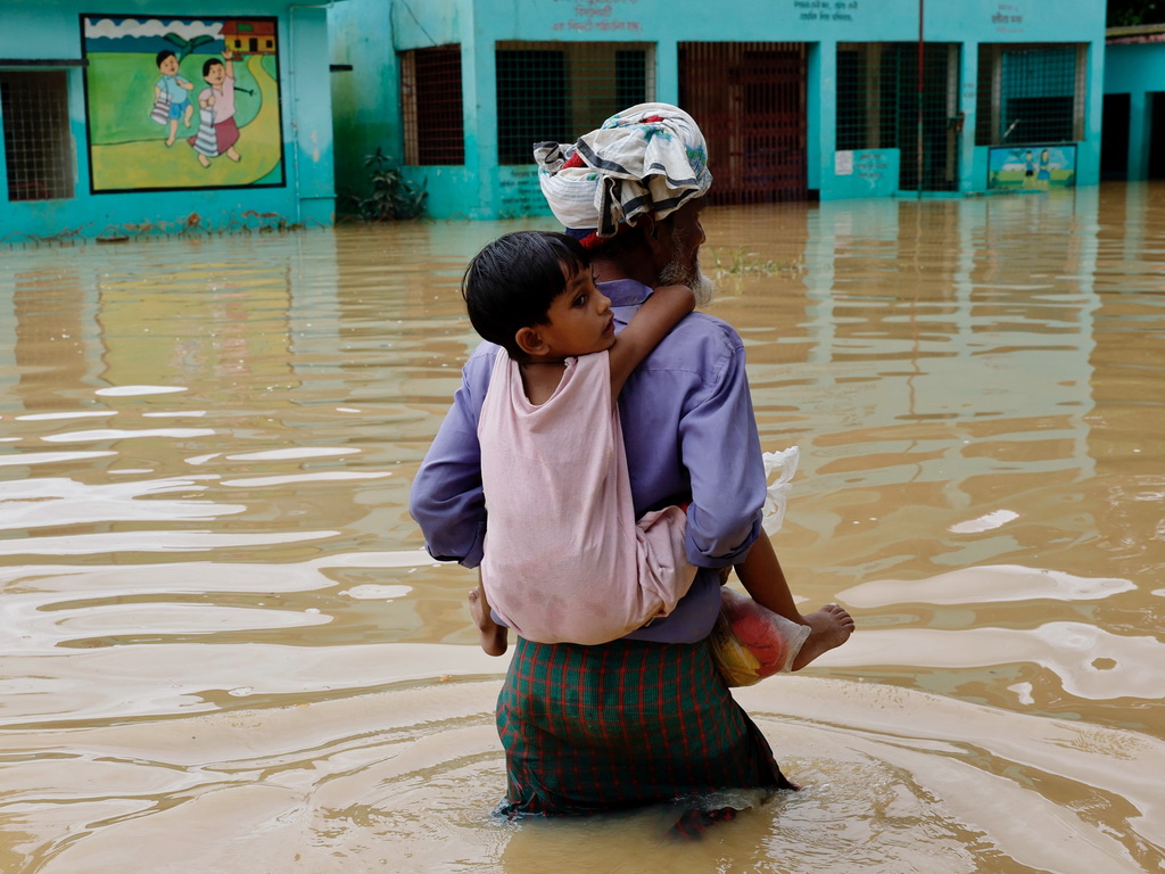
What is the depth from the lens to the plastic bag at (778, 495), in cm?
241.6
